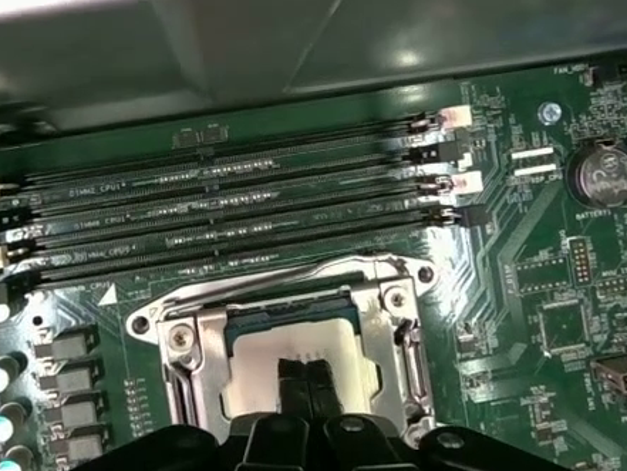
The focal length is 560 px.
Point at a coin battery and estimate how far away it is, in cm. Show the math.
Location: (609, 177)
Endpoints: (604, 145), (604, 208)
Span in the image = 208 − 145 = 63 px
True span ≈ 2.1 cm
Distance from the camera = focal length × true span ÷ span in the image = 560 × 2.1 ÷ 63 = 18.7 cm
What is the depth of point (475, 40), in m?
0.139
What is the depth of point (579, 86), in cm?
19.4
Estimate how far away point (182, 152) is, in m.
0.182
